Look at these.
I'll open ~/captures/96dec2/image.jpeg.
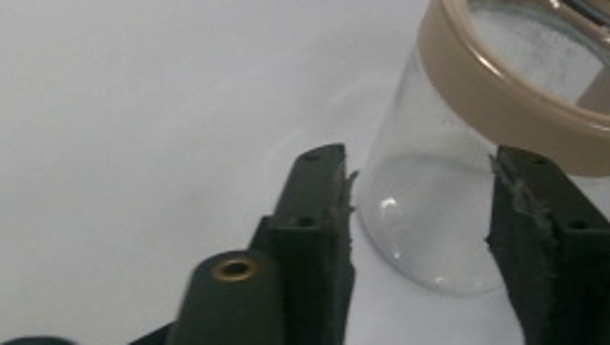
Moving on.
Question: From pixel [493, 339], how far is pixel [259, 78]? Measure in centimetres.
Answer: 15.4

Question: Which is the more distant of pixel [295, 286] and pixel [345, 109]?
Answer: pixel [345, 109]

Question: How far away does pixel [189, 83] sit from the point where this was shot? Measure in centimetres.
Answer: 24.2

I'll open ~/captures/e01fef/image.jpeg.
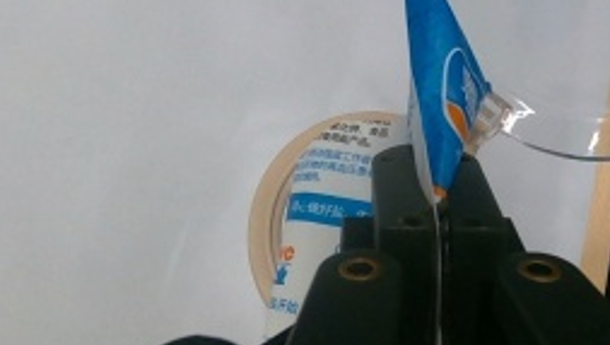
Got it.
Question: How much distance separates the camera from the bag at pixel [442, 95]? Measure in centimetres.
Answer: 10.3

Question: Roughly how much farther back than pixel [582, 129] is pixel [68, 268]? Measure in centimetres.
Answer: 10.3

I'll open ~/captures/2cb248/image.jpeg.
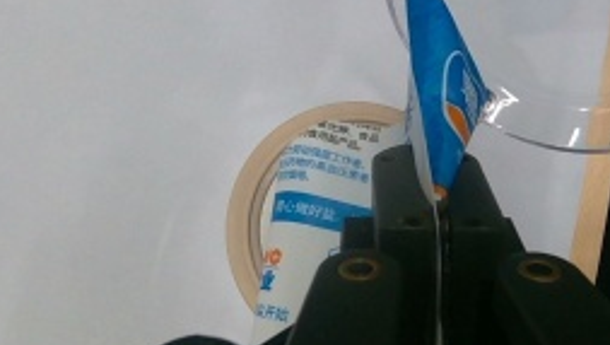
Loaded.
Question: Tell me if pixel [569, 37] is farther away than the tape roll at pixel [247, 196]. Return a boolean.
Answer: True

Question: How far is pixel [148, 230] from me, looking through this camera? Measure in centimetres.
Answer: 24.6

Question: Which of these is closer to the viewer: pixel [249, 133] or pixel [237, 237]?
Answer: pixel [237, 237]

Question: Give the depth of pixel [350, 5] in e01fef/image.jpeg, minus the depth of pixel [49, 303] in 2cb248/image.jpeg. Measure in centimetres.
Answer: 4.1

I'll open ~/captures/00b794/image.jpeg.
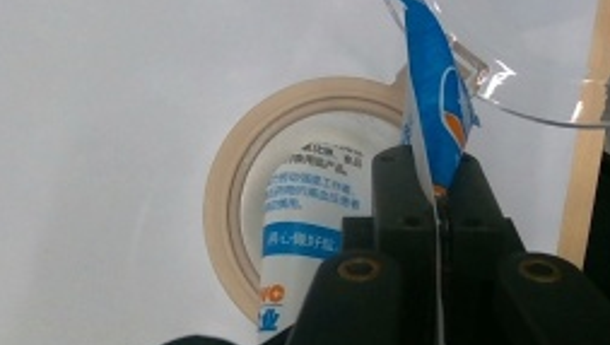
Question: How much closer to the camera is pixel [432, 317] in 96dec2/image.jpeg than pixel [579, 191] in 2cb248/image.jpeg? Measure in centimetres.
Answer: 7.6

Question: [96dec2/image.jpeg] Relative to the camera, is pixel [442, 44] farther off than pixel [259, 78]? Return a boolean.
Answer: False

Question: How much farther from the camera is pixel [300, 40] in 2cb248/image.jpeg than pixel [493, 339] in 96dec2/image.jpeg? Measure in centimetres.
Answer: 8.0

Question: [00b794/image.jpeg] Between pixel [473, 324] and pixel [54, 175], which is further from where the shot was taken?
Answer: pixel [54, 175]

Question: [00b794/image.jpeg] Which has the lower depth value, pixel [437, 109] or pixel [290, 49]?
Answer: pixel [437, 109]

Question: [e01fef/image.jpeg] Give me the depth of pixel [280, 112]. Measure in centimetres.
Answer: 26.5

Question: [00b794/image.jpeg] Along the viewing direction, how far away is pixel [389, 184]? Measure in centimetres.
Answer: 10.1

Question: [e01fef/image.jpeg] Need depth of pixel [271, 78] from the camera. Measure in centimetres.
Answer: 26.9

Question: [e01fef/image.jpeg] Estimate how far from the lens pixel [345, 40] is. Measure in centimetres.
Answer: 27.6

